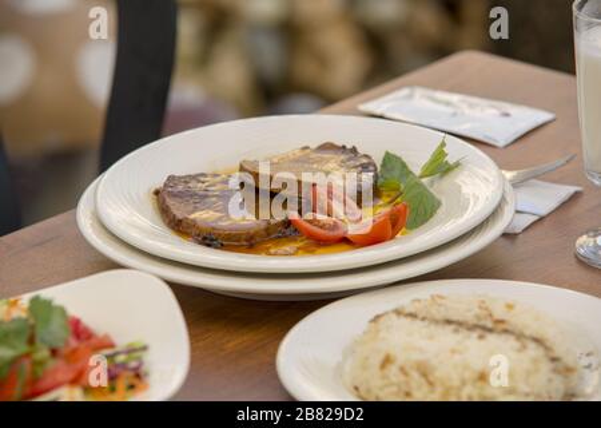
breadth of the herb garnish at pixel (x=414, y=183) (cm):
4.9
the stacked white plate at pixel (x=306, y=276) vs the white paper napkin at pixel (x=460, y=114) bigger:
stacked white plate
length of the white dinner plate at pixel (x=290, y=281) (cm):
23.5
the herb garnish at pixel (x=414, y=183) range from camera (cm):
104.1
